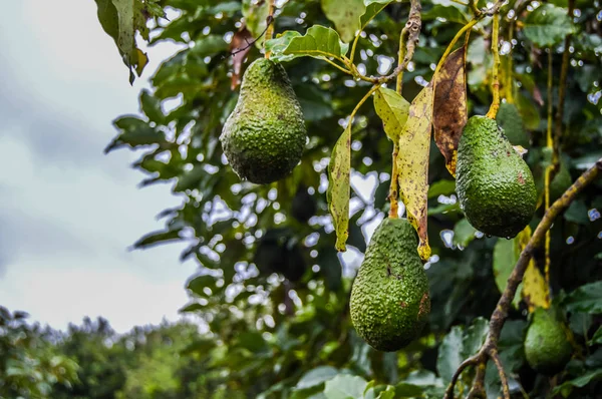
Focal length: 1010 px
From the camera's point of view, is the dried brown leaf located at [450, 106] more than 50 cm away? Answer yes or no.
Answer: Yes
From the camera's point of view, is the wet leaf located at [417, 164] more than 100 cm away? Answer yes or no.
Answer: No
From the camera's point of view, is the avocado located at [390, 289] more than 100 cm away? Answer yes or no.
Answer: No
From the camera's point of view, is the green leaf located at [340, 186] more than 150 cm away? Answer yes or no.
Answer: No
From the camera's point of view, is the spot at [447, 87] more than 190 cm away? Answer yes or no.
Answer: No
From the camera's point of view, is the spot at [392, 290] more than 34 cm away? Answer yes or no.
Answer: Yes
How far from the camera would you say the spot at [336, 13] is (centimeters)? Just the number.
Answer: 103.5
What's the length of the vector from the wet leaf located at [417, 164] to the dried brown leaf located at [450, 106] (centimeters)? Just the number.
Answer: 8.5
